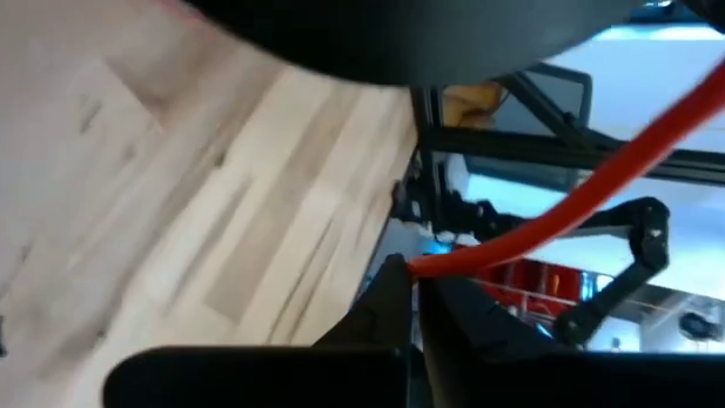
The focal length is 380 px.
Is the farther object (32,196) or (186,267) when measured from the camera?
(186,267)

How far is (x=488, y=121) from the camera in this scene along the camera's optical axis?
127.0 centimetres

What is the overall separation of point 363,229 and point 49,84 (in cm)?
33.4

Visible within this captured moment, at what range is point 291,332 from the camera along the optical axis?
0.333 m

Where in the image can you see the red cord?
(460,254)

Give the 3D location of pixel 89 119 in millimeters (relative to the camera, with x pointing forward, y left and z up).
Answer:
(153, 109, 34)

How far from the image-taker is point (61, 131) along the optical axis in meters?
0.145

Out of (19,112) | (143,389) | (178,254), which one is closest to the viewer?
(143,389)

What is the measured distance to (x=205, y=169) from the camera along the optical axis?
21.2 cm

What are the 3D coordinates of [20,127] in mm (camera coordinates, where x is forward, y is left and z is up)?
(133, 119, 27)

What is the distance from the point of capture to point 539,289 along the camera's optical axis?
11.444ft

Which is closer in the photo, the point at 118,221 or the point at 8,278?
the point at 8,278

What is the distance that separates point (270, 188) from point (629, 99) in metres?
2.870

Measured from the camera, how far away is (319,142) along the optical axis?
316mm

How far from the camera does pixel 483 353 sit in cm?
5.5

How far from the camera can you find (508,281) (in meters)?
3.589

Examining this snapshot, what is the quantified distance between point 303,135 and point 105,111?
0.150 metres

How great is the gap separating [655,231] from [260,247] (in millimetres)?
626
